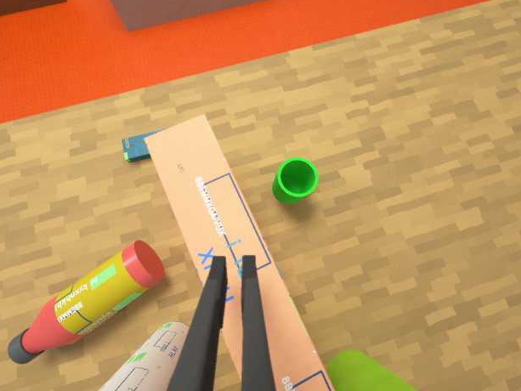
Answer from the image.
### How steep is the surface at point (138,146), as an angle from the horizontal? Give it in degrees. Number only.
0

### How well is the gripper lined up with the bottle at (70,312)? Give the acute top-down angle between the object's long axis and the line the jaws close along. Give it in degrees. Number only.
34

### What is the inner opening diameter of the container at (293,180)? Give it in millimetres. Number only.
37

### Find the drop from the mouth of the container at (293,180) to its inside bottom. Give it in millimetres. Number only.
56

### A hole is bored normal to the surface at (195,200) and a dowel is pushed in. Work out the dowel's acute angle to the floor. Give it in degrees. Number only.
90

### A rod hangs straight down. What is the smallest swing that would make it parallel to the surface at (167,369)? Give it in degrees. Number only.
0

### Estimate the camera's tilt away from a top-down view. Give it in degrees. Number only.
11

